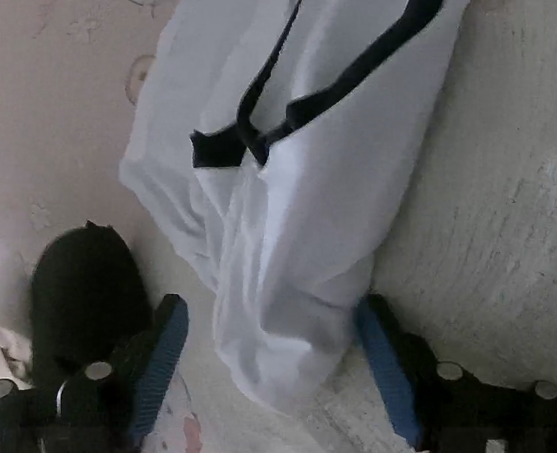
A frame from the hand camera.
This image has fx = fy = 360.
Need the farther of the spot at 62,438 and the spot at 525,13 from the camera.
The spot at 525,13.
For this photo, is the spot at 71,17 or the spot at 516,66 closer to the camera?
The spot at 516,66.
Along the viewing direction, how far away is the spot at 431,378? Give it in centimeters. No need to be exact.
8 centimetres.
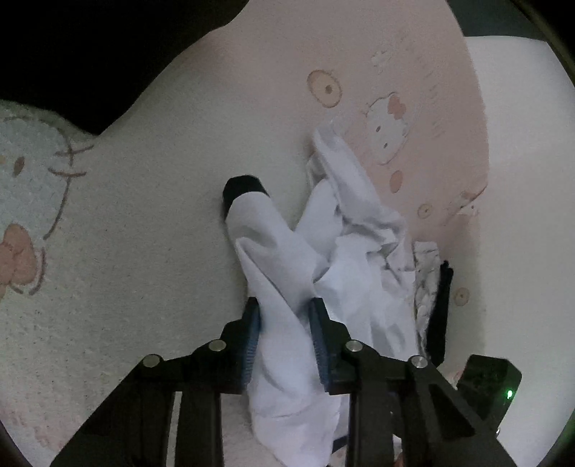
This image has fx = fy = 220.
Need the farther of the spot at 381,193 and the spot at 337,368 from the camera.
The spot at 381,193.
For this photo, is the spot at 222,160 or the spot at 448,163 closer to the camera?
The spot at 222,160.
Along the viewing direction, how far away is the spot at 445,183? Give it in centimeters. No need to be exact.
55 centimetres.
